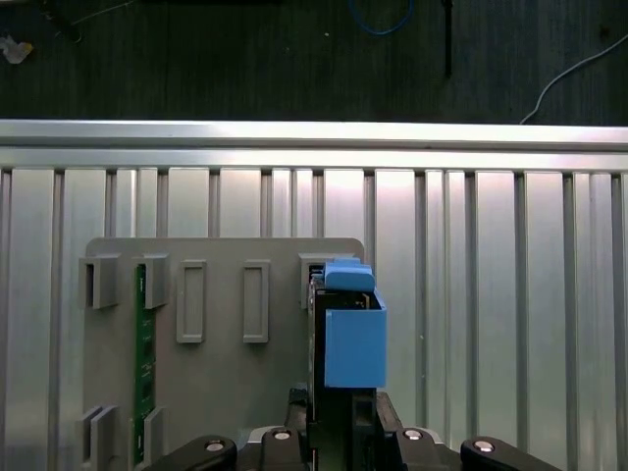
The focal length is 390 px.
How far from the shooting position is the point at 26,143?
11.75 inches

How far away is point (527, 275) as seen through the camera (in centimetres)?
30.3

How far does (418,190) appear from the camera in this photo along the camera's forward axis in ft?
1.002

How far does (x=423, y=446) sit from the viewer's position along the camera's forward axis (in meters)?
0.102

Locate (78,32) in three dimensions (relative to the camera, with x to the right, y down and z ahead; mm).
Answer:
(-693, -612, 1129)

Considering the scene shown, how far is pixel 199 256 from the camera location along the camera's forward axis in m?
0.286

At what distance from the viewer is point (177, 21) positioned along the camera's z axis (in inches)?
44.93

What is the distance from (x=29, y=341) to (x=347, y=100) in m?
1.040

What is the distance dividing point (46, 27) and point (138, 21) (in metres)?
0.266

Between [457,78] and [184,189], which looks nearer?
[184,189]

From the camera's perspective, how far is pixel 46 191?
0.292m

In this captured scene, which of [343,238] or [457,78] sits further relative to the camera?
[457,78]

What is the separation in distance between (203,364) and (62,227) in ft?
0.492

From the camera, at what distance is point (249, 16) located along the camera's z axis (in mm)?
1150

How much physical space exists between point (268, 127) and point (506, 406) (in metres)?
0.285

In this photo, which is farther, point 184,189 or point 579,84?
point 579,84

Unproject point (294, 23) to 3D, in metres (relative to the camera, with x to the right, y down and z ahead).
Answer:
(-0.058, -0.652, 1.154)

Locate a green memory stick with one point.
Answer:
(143,364)
